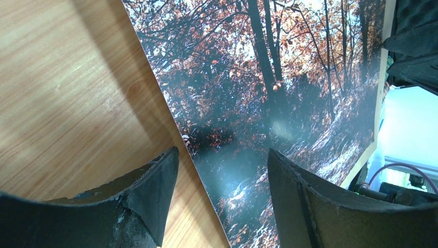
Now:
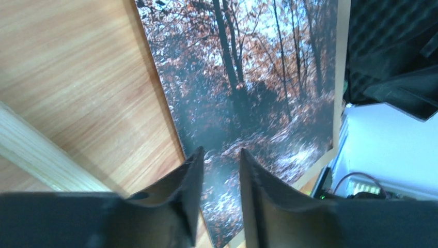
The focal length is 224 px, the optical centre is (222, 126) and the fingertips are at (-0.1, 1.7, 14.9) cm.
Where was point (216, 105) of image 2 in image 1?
[248, 119]
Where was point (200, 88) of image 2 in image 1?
[225, 99]
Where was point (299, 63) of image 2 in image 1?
[346, 42]
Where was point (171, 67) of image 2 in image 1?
[180, 75]
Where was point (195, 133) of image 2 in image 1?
[222, 165]
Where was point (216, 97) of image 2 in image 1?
[248, 108]
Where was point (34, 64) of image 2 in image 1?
out of view
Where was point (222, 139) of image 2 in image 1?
[257, 162]
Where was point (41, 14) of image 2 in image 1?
out of view
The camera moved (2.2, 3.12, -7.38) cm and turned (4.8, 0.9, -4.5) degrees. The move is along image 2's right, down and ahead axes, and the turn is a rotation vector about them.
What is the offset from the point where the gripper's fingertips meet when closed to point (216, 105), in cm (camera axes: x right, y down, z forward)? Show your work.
In image 1: (248, 119)
Lens distortion: small
Corrected for the turn = (248, 119) rotated by (-4.8, -0.9, 4.5) degrees = (244, 140)
Shift in y = 140 − 105 = 35 px
Pixels from centre = 140 − 126 = 14 px
Depth = (focal length × move down − pixels from centre × move ahead) / shift = (224 × 3.12 − 14 × (-7.38)) / 35 = (698.88 − (-103.32)) / 35 = 802.2 / 35 = 22.9 cm
Right of the camera = (x − centre x) × depth / focal length = (216 − 222) × 22.9 / 224 = -0.6 cm
Down from the camera = (y − centre y) × depth / focal length = (105 − 126) × 22.9 / 224 = -2.1 cm
Offset = (right, down, depth) − fingertips = (-0.6, -2.1, 22.9) − (-0.1, 1.7, 14.9) = (-0.5, -3.8, 8.0) cm
Would closing now pinch that exact spot? no
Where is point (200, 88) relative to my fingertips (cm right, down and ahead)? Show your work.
In image 1: (225, 99)
Lens distortion: small
Corrected for the turn = (225, 99) rotated by (-4.8, -0.9, 4.5) degrees = (223, 118)
Shift in y = 118 − 88 = 30 px
Pixels from centre = 118 − 126 = -8 px
Depth = (focal length × move down − pixels from centre × move ahead) / shift = (224 × 3.12 − (-8) × (-7.38)) / 30 = (698.88 − 59.04) / 30 = 639.84 / 30 = 21.3 cm
Right of the camera = (x − centre x) × depth / focal length = (200 − 222) × 21.3 / 224 = -2.1 cm
Down from the camera = (y − centre y) × depth / focal length = (88 − 126) × 21.3 / 224 = -3.6 cm
Offset = (right, down, depth) − fingertips = (-2.1, -3.6, 21.3) − (-0.1, 1.7, 14.9) = (-2.0, -5.3, 6.4) cm
Would closing now pinch that exact spot? no
